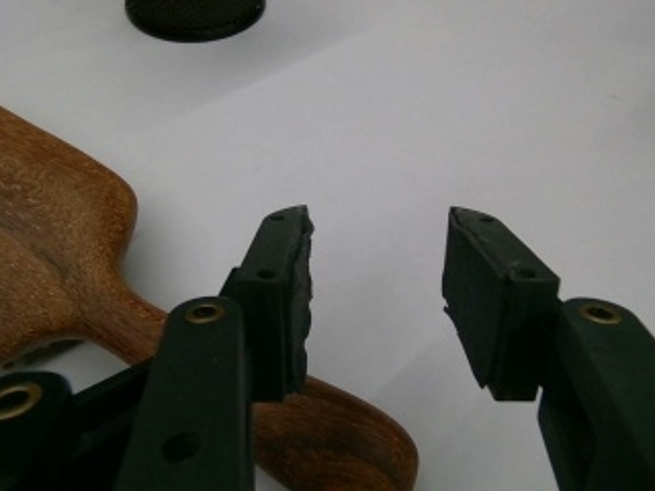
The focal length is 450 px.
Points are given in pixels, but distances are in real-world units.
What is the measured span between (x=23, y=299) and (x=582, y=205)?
213 mm

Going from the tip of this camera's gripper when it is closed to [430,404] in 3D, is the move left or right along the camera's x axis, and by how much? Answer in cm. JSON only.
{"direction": "right", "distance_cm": 1.9}

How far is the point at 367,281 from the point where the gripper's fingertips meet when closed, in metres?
0.061

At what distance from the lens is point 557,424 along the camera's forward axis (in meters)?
0.070

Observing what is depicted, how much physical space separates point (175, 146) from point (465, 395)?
6.45 inches

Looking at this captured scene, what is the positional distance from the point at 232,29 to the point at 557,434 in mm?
261

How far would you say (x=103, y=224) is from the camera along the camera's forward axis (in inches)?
5.53

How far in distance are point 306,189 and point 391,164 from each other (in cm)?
4.3

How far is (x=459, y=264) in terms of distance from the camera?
0.316 feet

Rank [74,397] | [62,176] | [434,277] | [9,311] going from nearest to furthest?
[74,397], [9,311], [62,176], [434,277]

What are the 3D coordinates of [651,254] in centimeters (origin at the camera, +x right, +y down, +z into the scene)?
(13.8, 0.4, 18.1)

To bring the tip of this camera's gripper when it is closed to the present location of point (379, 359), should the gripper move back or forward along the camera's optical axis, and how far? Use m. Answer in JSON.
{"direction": "forward", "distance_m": 0.043}

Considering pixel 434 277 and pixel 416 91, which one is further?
pixel 416 91

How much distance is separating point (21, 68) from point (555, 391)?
28.2 centimetres

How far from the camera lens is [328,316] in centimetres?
16.2

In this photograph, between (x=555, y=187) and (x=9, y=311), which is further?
(x=555, y=187)

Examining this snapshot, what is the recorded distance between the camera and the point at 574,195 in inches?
7.81

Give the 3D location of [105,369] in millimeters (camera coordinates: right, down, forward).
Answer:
(-73, 41, 150)

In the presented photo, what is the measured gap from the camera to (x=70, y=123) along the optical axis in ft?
0.707

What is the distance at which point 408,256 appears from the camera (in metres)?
0.177

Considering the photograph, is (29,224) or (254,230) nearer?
(29,224)

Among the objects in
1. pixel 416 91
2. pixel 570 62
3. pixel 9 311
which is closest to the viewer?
pixel 9 311

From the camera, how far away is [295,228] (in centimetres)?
9.7

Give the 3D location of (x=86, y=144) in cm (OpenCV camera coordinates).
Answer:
(-10.9, -4.6, 20.8)

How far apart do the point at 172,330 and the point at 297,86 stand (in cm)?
19.2

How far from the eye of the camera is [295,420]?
11.6 centimetres

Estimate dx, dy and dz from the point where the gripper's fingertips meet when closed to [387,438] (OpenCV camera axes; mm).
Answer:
(0, 49, 4)
